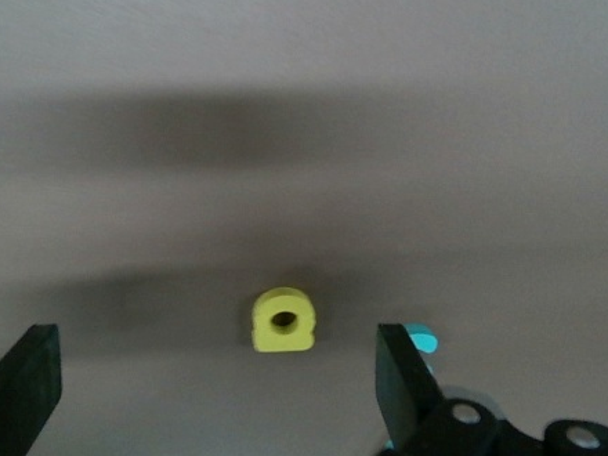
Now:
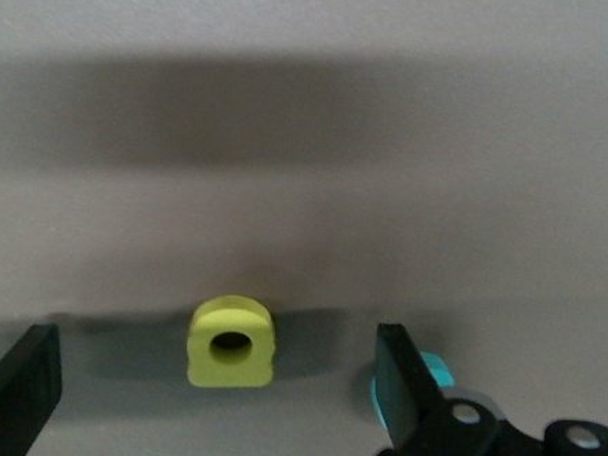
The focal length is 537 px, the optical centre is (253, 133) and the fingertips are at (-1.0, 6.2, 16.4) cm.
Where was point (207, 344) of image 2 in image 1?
[267, 322]
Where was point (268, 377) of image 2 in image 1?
[311, 343]
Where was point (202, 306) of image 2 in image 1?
[261, 295]
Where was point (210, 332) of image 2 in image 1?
[269, 313]
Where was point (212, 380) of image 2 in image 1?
[272, 347]
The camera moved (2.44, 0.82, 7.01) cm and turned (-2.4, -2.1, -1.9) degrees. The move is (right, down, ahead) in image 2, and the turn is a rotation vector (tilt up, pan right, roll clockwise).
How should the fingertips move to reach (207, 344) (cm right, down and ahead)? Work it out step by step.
Same point in image 1: (267, 322)
Lens distortion: small
Corrected for the turn = (267, 322) rotated by (2.4, 2.1, 1.9) degrees = (281, 298)
Shift in x = 281 − 207 = 74 px
Pixels from centre = 281 − 253 = 28 px
Depth = (focal length × move right − pixels from centre × move ahead) / shift = (537 × 2.44 − 28 × 7.01) / 74 = (1310.28 − 196.28) / 74 = 1114 / 74 = 15.1 cm
Right of the camera = (x − centre x) × depth / focal length = (207 − 253) × 15.1 / 537 = -1.3 cm
Down from the camera = (y − centre y) × depth / focal length = (344 − 133) × 15.1 / 537 = 5.9 cm
From the fingertips = (right, down, depth) − fingertips = (-1.3, 5.9, 15.1) − (-1.0, 6.2, 16.4) = (-0.3, -0.3, -1.3) cm
Is that point where the fingertips would close? yes
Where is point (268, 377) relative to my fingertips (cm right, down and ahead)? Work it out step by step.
Same point in image 1: (311, 343)
Lens distortion: small
Corrected for the turn = (311, 343) rotated by (2.4, 2.1, 1.9) degrees = (323, 320)
Shift in y = 320 − 377 = -57 px
Pixels from centre = 320 − 133 = 187 px
Depth = (focal length × move down − pixels from centre × move ahead) / shift = (537 × 0.82 − 187 × 7.01) / (-57) = (440.34 − 1310.87) / (-57) = -870.53 / (-57) = 15.3 cm
Right of the camera = (x − centre x) × depth / focal length = (268 − 253) × 15.3 / 537 = 0.4 cm
Down from the camera = (y − centre y) × depth / focal length = (377 − 133) × 15.3 / 537 = 7.0 cm
From the fingertips = (right, down, depth) − fingertips = (0.4, 7.0, 15.3) − (-1.0, 6.2, 16.4) = (1.4, 0.8, -1.1) cm
Is that point where the fingertips would close? yes
